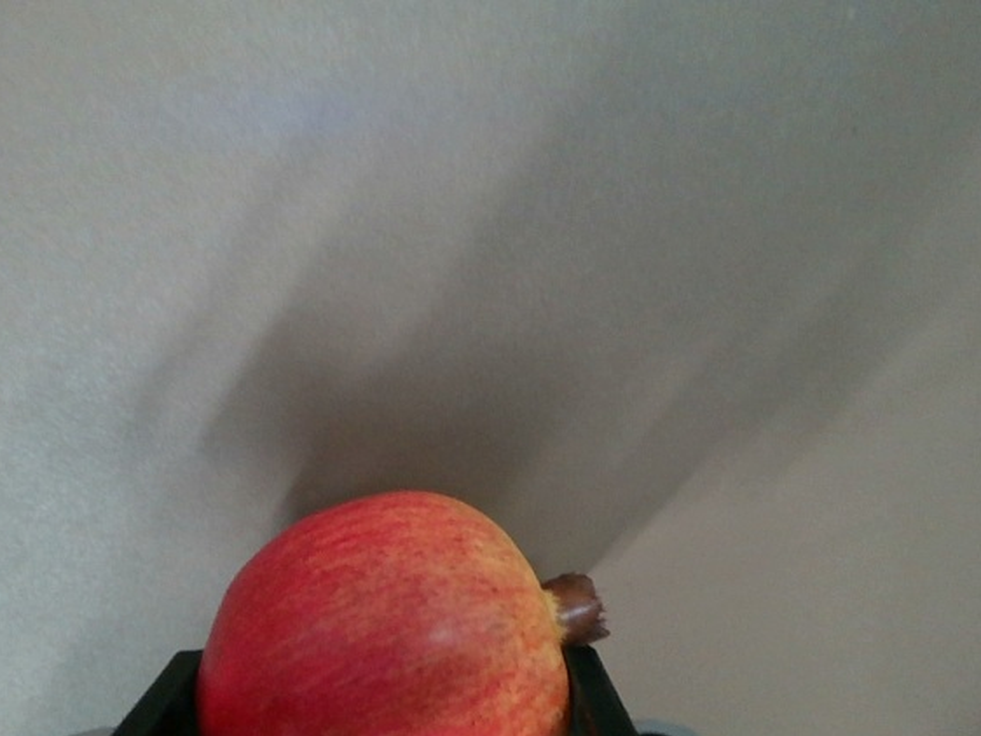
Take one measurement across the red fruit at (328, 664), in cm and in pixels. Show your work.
True size ≈ 7.0 cm
Edge pixels: (203, 664), (562, 664)
Size in the image = 562 − 203 = 359 px
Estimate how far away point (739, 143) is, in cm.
15.2
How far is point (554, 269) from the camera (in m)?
0.156
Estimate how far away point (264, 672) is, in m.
0.119
